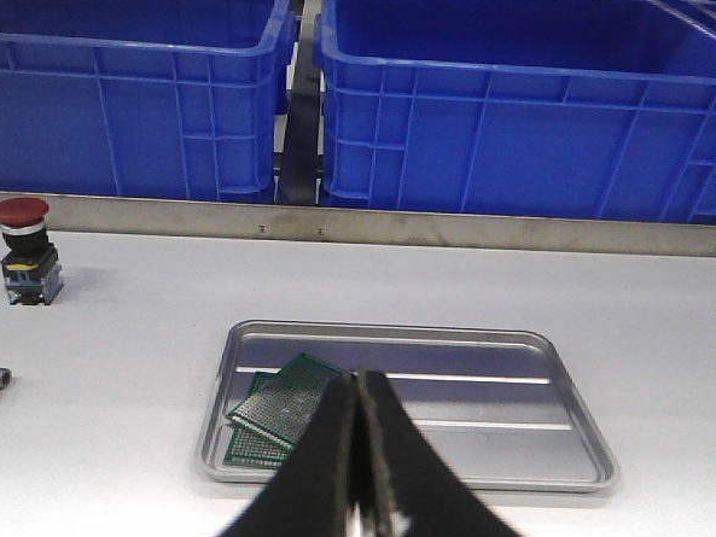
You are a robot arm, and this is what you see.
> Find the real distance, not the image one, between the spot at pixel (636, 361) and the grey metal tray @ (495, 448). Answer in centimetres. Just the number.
16.2
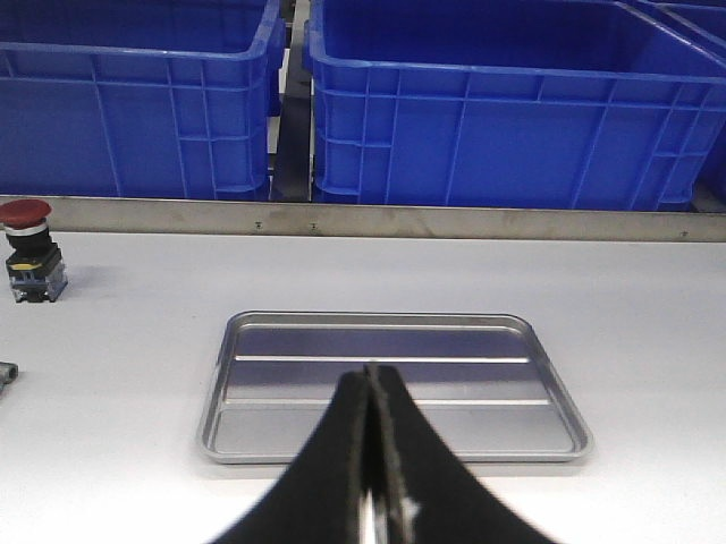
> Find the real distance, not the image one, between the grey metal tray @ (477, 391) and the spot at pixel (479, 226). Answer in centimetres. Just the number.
25.3
